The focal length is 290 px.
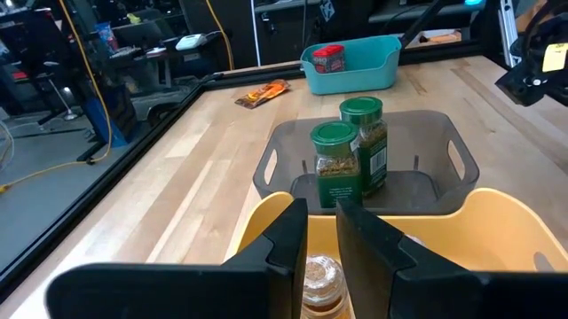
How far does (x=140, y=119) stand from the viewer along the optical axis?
310.8cm

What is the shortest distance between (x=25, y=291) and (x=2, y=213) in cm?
259.6

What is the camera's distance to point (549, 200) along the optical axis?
11.68 inches

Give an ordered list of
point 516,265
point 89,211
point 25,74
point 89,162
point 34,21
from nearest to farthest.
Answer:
1. point 516,265
2. point 89,211
3. point 34,21
4. point 25,74
5. point 89,162

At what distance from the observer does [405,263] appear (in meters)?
0.059

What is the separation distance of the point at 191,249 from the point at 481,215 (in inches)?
11.33

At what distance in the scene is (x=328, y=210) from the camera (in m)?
0.270

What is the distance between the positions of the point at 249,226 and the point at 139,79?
3.712 m

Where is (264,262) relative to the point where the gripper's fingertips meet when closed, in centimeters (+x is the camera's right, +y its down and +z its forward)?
(-1.5, 0.2, -5.0)

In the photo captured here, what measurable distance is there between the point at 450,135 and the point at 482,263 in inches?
5.00

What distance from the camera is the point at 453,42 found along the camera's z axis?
71.6cm

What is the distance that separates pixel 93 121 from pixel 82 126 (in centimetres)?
98.0

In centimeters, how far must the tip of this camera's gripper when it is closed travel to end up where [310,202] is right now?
25.6

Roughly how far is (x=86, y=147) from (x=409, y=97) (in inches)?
127.53

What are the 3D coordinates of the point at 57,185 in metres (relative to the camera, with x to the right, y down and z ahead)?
(-1.895, 0.191, 2.347)

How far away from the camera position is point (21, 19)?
1860 millimetres

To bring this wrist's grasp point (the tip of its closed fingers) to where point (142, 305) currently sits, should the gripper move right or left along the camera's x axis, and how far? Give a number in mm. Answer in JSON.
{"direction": "left", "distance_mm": 28}

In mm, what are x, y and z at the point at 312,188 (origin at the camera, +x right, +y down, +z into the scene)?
(35, 34, 383)

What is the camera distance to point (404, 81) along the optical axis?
2.051ft

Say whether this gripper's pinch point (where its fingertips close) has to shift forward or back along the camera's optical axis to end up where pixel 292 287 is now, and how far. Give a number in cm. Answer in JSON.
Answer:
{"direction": "back", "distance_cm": 5.2}

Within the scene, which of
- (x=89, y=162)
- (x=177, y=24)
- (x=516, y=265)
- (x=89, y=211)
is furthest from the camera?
(x=177, y=24)

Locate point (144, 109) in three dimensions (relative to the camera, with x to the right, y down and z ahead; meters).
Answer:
(-1.611, -0.603, 3.234)

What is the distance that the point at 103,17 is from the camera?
3034 mm

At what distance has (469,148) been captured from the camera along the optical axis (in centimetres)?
39.3

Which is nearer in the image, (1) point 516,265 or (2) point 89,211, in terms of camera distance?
(1) point 516,265

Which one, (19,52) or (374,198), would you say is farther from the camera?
(19,52)
